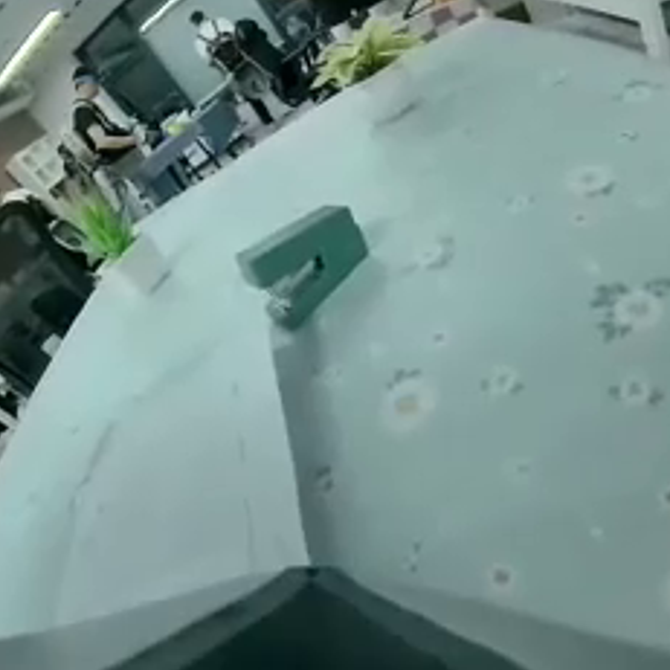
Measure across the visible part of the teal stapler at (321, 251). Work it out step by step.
Actual size: about 6.0 cm
Edges: (267, 291), (359, 224)
Size in pixels = sqrt((359 - 267)^2 + (291 - 224)^2) = 114 px
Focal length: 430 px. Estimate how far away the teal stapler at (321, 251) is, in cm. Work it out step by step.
Depth = focal length * actual size / size in pixels = 430 * 6.0 / 114 = 22.6 cm
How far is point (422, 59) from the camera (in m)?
0.46
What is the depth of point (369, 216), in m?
0.26
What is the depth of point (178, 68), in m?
5.00
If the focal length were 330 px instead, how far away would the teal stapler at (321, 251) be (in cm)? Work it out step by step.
Depth = focal length * actual size / size in pixels = 330 * 6.0 / 114 = 17.4 cm
